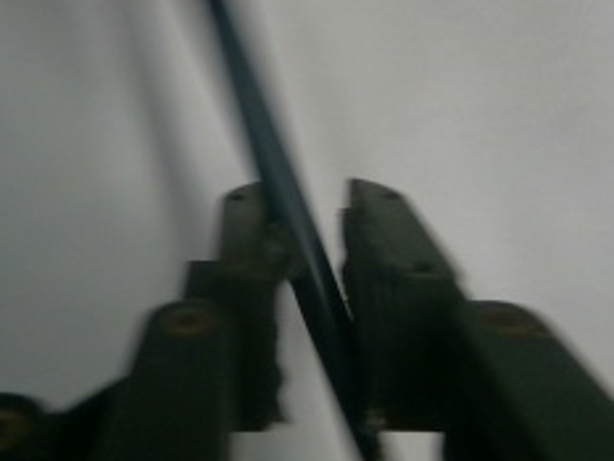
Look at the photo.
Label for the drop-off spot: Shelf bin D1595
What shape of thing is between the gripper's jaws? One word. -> Rod
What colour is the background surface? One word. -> White
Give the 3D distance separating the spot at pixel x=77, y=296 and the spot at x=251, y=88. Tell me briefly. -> That's roughly 6.5 centimetres.
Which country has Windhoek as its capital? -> Namibia
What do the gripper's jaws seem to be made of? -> They seem to be made of dark plastic.
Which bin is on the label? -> Bin D1595
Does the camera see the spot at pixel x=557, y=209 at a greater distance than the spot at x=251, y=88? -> yep
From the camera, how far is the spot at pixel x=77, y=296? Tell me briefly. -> Maybe 12.4 centimetres.
